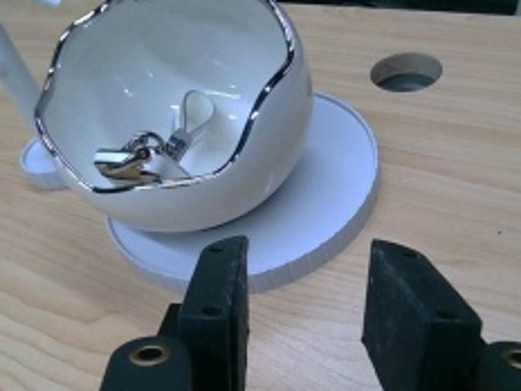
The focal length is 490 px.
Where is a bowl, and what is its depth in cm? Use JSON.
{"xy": [176, 108], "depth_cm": 28.9}
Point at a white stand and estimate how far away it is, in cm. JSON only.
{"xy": [1, 61], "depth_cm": 29.0}
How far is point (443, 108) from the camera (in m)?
0.316
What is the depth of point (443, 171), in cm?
28.2
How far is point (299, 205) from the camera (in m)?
0.268
